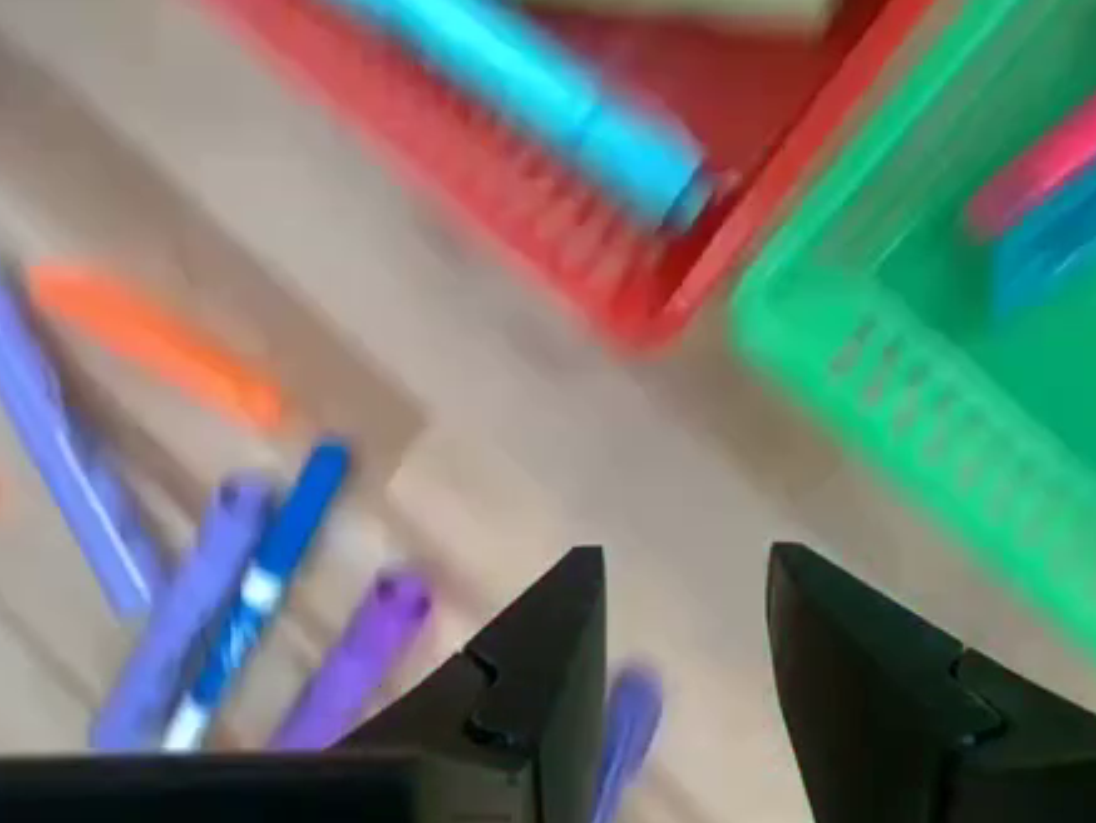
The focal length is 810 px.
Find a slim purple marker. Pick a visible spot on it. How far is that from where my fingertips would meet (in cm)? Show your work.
Where the fingertips would meet: pixel (698, 572), depth ≈ 10.9 cm
Slim purple marker: pixel (387, 623), depth ≈ 22.5 cm
Ahead = object depth - fingertip depth = 22.5 - 10.9 = 11.6 cm
Right of the fingertips ≈ -7.5 cm
Down from the fingertips ≈ 3.4 cm
Distance = √(ahead² + right² + down²) = √(11.6² + (-7.5)² + 3.4²) = 14.2 cm
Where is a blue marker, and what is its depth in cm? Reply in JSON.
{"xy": [292, 528], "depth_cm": 23.0}
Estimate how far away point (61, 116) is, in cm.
23.7
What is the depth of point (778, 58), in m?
0.17
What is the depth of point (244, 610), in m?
0.24
